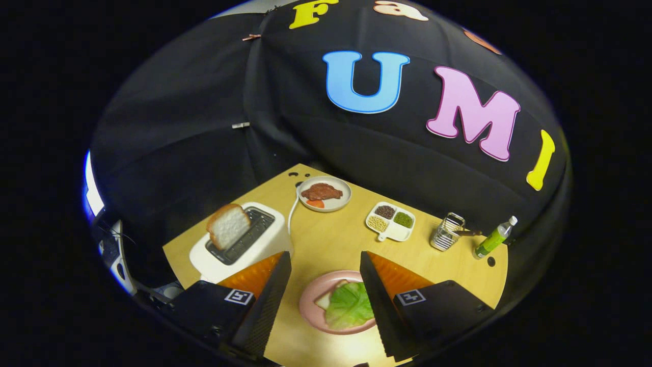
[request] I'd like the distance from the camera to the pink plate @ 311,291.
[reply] Roughly 31.7cm
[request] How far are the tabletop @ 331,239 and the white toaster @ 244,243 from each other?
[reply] Roughly 27.8cm
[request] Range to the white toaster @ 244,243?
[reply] Roughly 25.1cm
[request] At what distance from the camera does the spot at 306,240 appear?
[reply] Roughly 46.8cm
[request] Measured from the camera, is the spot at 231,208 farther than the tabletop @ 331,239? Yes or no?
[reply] No
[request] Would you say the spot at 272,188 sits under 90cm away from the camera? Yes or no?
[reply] Yes
